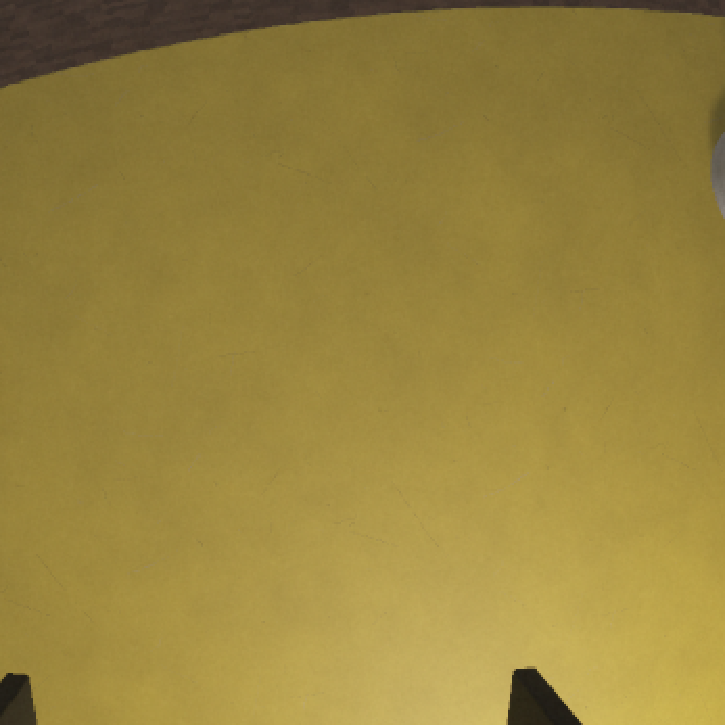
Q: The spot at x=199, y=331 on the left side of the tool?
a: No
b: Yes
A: b
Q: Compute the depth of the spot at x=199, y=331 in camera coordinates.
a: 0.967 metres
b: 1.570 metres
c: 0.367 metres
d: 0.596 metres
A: c
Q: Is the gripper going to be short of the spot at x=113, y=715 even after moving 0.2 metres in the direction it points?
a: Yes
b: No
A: a
